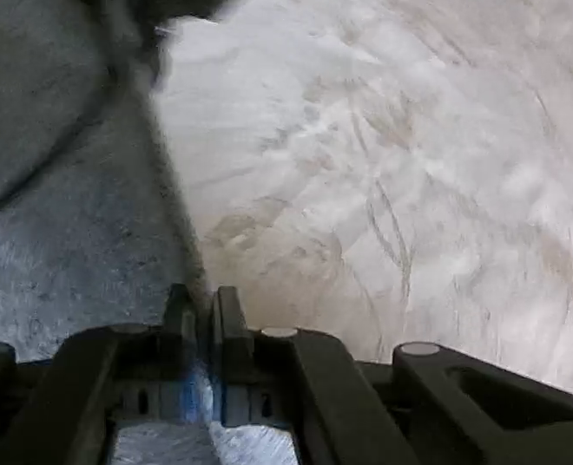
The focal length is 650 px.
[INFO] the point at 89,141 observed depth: 24.3 centimeters
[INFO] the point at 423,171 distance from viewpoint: 30.9 centimeters
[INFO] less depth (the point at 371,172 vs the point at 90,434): the point at 90,434
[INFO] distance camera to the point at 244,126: 28.0 centimeters
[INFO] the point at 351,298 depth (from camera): 25.8 centimeters
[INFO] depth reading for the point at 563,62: 42.4 centimeters
